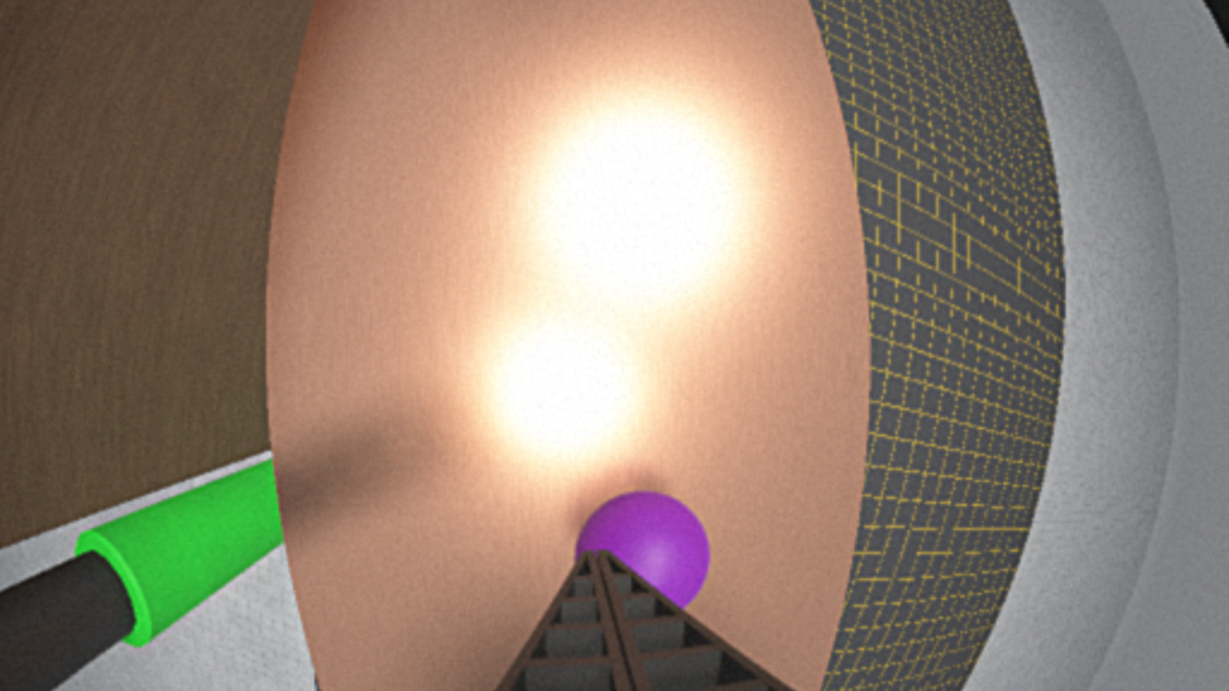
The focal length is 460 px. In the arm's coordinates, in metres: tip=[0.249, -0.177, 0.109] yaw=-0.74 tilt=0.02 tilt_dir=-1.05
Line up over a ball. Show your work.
Ball: pixel (651, 541)
Spot straight below the gripper: (575, 487)
Error right in the image: about 0.024 m
Error up in the image: about -0.007 m
Image right, in the arm's axes = (cos(yaw), sin(yaw)) = (cos(-0.74), sin(-0.74)) = (0.738, -0.674)
Image up, in the arm's axes = (-sin(yaw), cos(yaw)) = (0.674, 0.738)
Move = error right * image right + error up * image up = 0.024 * (0.738, -0.674) + (-0.007) * (0.674, 0.738) = (0.013, -0.021) m
Goal = tip + move = (0.249, -0.177) + (0.013, -0.021) = (0.262, -0.198) m
Distance to move = sqrt(0.013^2 + (-0.021)^2) = 0.025 m
Lined up before the move (within 0.02 m)? 0.025 >= 0.02, so no
